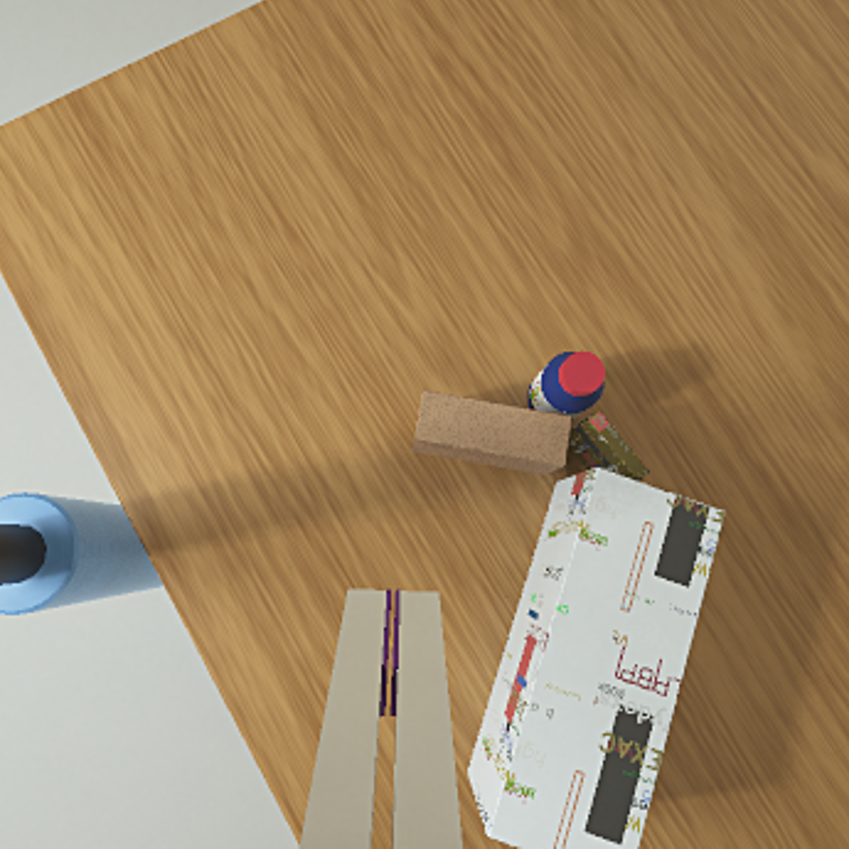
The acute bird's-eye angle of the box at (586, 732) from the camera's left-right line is 71 deg.
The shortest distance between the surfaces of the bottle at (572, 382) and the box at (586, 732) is 4.7 cm.
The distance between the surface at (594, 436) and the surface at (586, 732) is 19.5 cm.
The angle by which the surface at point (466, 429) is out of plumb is 90 deg.
